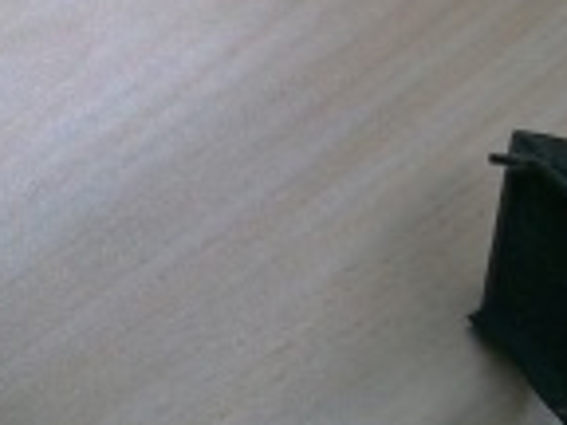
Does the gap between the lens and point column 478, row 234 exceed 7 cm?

Yes

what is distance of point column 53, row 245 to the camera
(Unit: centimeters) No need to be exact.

10 cm

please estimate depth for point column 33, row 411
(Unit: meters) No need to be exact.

0.10 m

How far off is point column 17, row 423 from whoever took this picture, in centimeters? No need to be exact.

9 cm

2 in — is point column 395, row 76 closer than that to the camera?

No

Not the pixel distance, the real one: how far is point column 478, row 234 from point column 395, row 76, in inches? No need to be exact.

1 in

